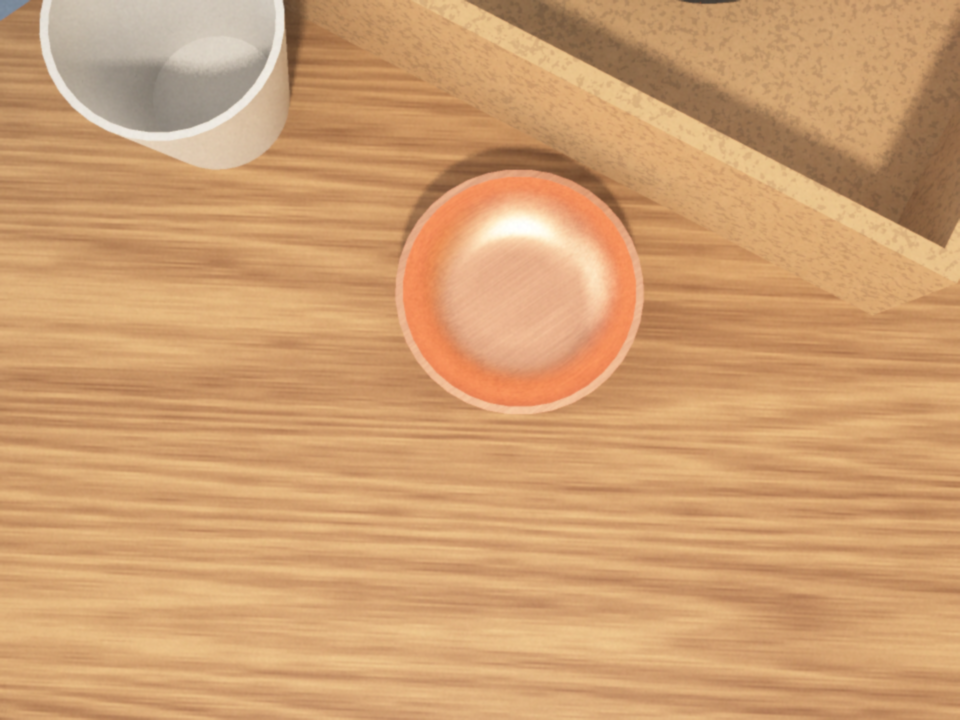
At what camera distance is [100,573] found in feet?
1.335

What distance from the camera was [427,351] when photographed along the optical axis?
397 millimetres

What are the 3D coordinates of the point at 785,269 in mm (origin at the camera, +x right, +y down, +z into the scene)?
(133, -39, 419)

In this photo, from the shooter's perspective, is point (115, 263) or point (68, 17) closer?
point (68, 17)

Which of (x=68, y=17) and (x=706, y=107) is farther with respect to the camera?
(x=706, y=107)

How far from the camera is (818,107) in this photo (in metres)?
0.425

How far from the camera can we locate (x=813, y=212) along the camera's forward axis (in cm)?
34.9

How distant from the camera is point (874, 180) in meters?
0.421

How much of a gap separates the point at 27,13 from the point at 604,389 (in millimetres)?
307

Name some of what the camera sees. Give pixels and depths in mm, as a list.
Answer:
- cup (174, 72): 426 mm

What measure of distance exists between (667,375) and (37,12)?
32.4 cm

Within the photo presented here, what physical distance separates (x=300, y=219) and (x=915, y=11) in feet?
0.944

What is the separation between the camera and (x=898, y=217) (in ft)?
1.375

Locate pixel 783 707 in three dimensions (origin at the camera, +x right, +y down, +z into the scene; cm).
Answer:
(12.6, 14.4, 40.0)

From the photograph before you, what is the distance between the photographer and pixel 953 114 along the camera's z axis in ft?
1.384

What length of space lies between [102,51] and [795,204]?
27.6 centimetres

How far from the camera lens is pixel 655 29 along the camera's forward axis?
429mm

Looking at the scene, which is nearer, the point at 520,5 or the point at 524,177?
the point at 524,177
